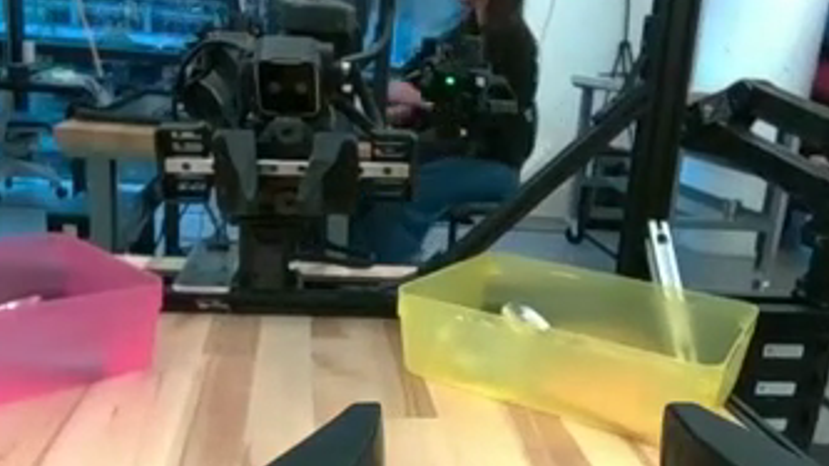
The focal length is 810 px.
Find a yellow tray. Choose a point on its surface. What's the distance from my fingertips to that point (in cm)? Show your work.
Where the fingertips would meet: pixel (523, 440), depth: about 11.0 cm
Yellow tray: pixel (521, 357), depth: about 58.8 cm
Forward = object depth - fingertip depth = 58.8 - 11.0 = 47.8 cm
Right of the fingertips: about 4.3 cm
Down from the fingertips: about 2.3 cm
Distance = sqrt(forward^2 + right^2 + down^2) = sqrt(47.8^2 + 4.3^2 + 2.3^2) = 48.0 cm
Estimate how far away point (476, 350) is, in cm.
60.3
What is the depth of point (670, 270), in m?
0.763
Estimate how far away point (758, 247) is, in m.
4.172
